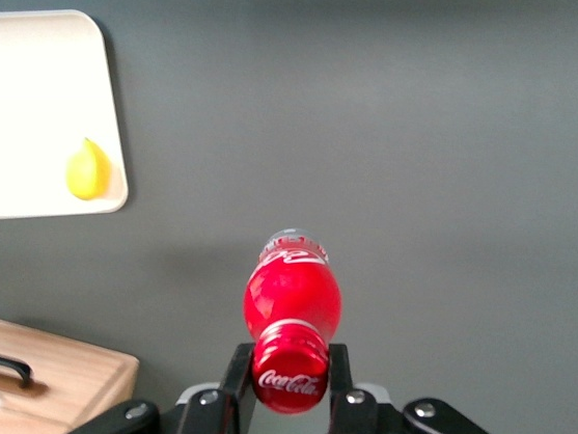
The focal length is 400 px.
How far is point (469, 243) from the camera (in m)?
0.615
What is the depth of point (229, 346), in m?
0.642
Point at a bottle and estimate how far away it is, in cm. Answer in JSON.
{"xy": [291, 296], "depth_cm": 16.6}
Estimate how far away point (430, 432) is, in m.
0.093
